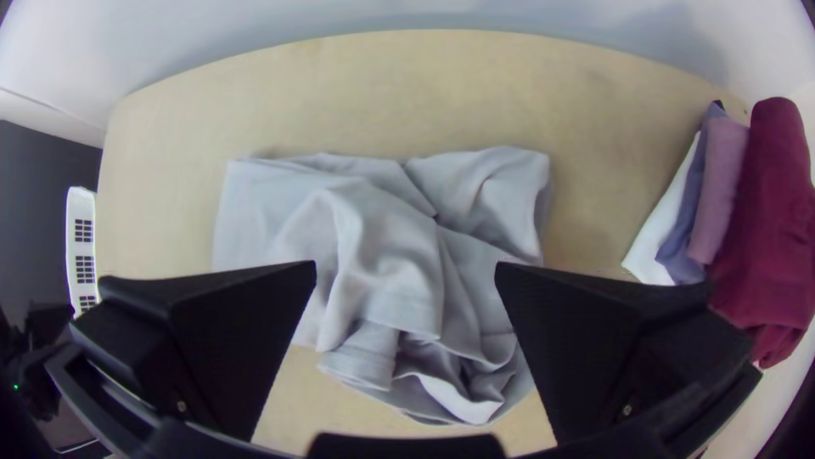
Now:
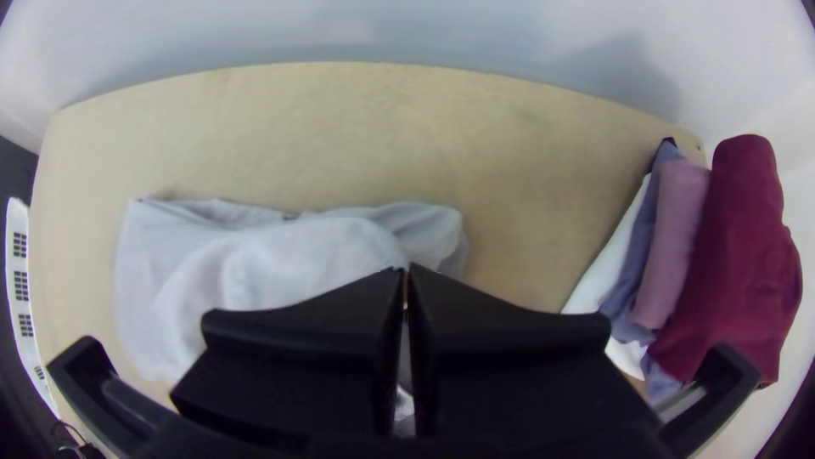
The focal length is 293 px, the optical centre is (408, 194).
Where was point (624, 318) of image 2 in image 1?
[681, 253]
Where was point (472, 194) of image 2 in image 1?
[553, 142]
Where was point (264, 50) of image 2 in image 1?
[348, 22]
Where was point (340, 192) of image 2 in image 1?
[442, 141]
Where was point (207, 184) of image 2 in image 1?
[311, 141]
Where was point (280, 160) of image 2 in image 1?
[383, 116]
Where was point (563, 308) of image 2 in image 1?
[631, 247]
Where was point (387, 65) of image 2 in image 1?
[470, 31]
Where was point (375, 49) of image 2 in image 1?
[454, 18]
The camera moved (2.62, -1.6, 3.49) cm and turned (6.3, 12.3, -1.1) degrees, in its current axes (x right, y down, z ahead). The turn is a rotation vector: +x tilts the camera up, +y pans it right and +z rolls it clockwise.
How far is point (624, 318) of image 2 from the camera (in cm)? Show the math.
Match in image 1: (681, 253)
Lens distortion: too large to triangulate
Depth by eye ≈ 14.6 cm
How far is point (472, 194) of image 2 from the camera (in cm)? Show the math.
Match in image 1: (553, 142)
Lens distortion: too large to triangulate
Depth by eye ≈ 21.5 cm
